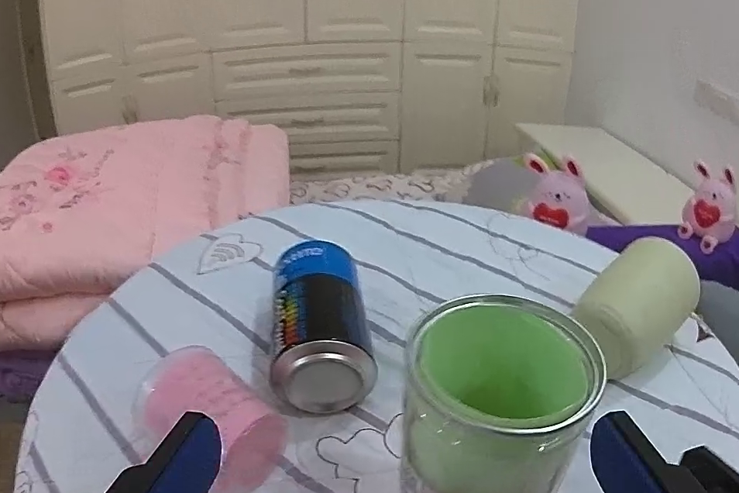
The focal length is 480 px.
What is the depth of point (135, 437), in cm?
25.7
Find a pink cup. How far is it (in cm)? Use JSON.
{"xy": [190, 379], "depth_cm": 23.3}
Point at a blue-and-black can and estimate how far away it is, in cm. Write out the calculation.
Position in the image: (324, 368)
Endpoints: (273, 327), (367, 327)
Size in the image = 367 − 273 = 94 px
True size ≈ 5.7 cm
Distance = focal length × true size ÷ size in the image = 480 × 5.7 ÷ 94 = 29.1 cm
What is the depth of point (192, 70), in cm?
168.7
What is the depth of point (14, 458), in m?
0.498
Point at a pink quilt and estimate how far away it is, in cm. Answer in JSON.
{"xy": [32, 249], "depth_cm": 69.2}
